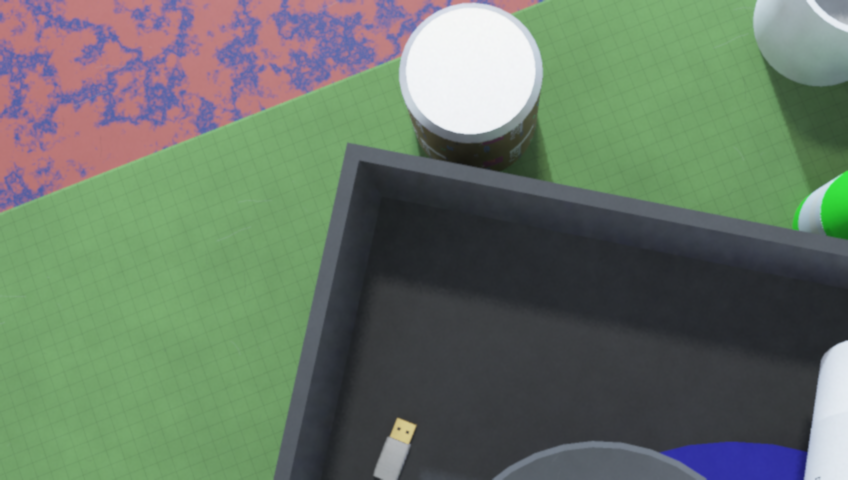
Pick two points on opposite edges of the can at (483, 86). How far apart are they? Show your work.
True span: about 7.2 cm
Edge pixels: (400, 75), (539, 94)
Apparent span = sqrt((539 - 400)^2 + (94 - 75)^2) = 140 px
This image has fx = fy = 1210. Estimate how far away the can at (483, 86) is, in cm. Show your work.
Depth = focal length * true span / apparent span = 1210 * 7.2 / 140 = 62.2 cm
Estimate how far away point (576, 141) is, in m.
0.727
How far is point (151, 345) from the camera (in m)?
0.728
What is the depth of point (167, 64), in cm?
166.3
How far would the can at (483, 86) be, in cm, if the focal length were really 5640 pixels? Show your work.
Depth = focal length * true span / apparent span = 5640 * 7.2 / 140 = 290.1 cm
